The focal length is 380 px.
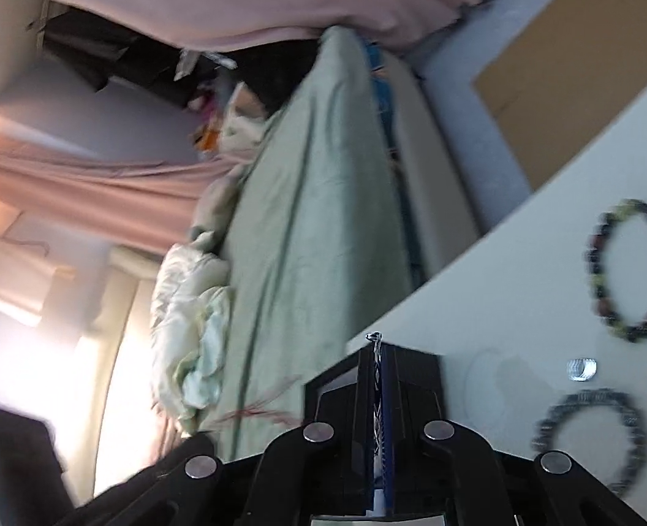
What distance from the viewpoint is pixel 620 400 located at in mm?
129

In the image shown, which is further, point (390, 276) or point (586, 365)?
point (390, 276)

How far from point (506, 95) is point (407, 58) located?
67.4 cm

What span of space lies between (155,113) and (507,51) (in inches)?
86.39

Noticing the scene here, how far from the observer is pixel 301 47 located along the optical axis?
1254 mm

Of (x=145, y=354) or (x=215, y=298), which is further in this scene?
(x=145, y=354)

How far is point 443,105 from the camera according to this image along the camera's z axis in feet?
4.038

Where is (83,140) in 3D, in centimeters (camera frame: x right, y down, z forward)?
(-146.9, -71.7, 185.0)

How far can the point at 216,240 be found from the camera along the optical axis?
1.776 meters

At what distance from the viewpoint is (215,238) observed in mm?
1774

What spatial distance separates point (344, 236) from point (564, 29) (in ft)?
2.978

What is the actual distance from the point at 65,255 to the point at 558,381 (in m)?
2.838

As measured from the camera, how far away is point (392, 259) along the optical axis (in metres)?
0.542

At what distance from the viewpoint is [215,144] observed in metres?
1.885

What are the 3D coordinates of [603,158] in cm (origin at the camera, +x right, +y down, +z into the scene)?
(16.7, -6.5, 17.5)

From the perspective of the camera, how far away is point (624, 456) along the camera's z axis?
117mm

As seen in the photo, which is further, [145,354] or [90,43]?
[145,354]

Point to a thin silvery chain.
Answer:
(373, 339)
